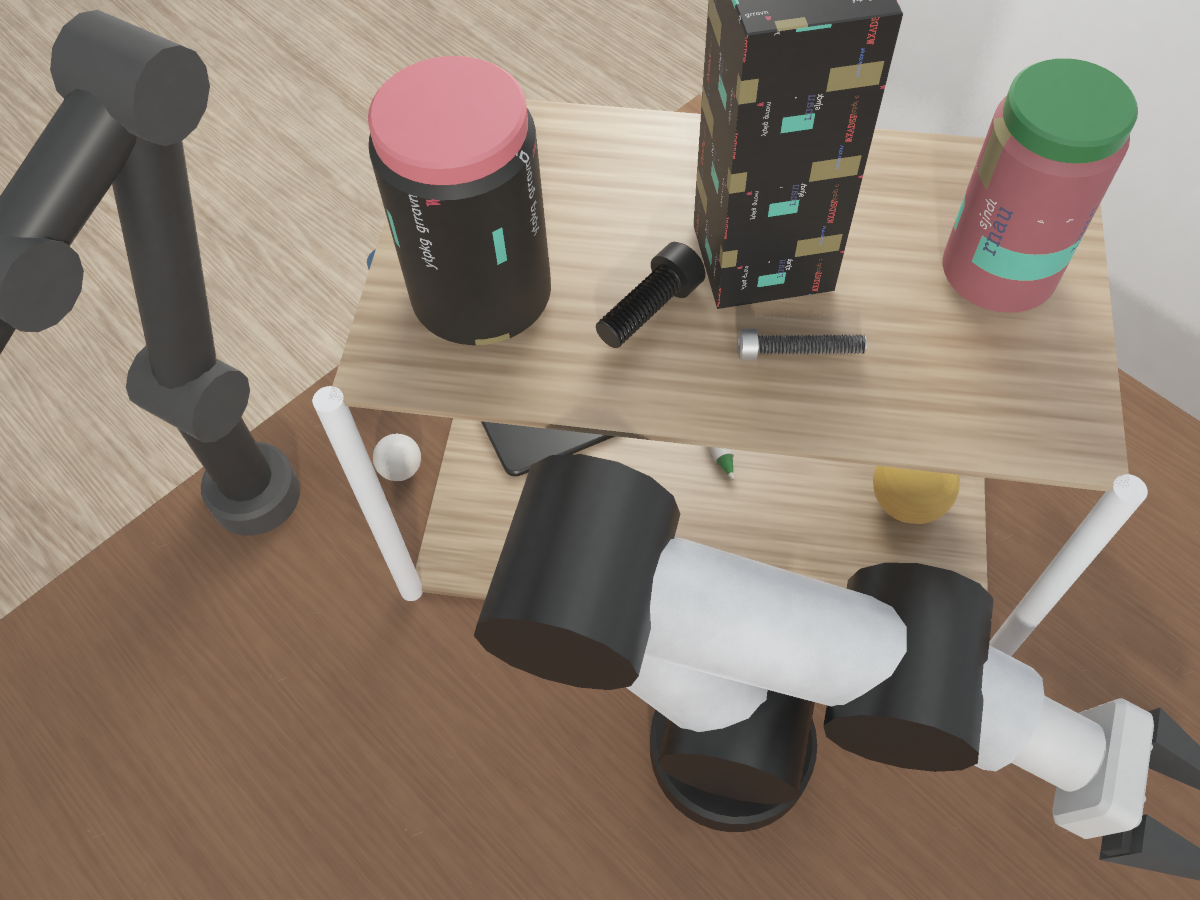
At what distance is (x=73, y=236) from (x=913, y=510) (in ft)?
2.016

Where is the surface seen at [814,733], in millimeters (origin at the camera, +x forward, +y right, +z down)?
(793, 153, 202)

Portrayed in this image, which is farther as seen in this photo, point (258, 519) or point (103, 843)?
point (258, 519)

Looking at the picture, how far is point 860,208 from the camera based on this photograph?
0.712m

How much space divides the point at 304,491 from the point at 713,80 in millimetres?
527

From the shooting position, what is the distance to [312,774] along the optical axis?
2.692 feet

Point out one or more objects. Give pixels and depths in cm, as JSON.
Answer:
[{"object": "bolt", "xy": [797, 344], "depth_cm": 64.2}, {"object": "box", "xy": [786, 139], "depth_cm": 56.0}]

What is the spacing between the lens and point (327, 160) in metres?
2.018

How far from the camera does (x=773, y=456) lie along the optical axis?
0.940m

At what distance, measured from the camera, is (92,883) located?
78.6 centimetres

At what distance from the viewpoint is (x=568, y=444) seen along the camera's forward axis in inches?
37.07

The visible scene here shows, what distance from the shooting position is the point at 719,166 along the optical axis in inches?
23.63

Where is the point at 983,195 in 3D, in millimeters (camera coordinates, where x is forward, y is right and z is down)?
(607, 209, -139)

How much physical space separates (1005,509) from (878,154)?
33.9cm

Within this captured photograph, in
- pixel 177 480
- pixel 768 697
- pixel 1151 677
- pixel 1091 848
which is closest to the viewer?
pixel 768 697

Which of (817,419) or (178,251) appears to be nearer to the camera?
(817,419)

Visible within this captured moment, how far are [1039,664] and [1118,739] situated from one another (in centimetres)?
17.7

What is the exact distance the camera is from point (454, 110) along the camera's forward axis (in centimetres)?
55.5
